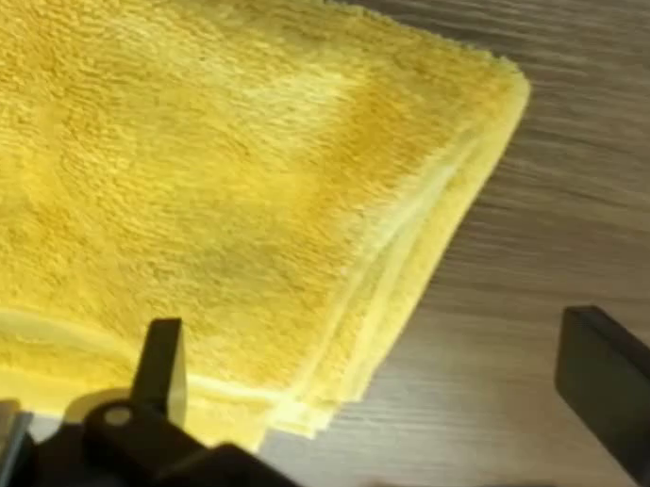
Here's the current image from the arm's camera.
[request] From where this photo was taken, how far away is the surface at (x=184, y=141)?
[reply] About 20.2 cm
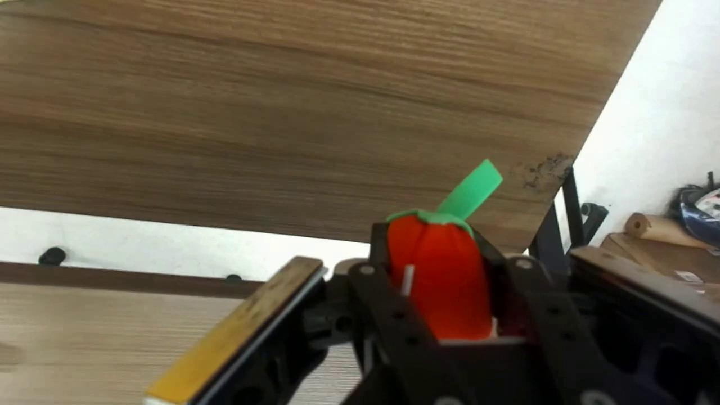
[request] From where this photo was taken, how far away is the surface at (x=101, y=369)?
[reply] About 44.3 cm
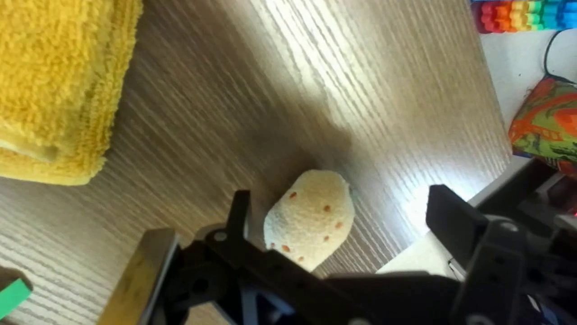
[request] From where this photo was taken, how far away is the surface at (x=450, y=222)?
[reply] About 13.7 cm
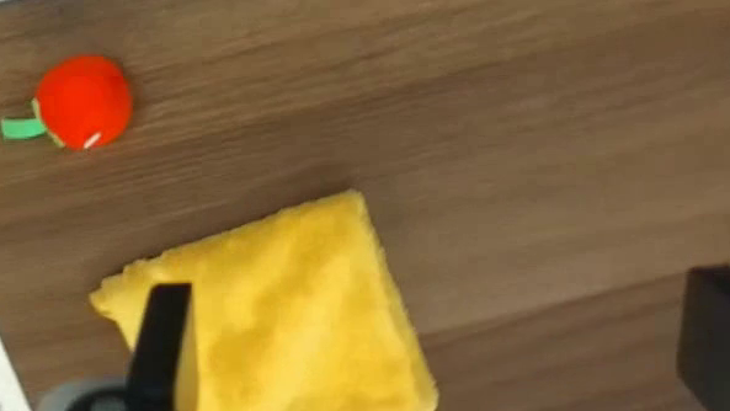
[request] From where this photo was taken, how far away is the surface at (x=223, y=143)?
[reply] About 54.1 cm
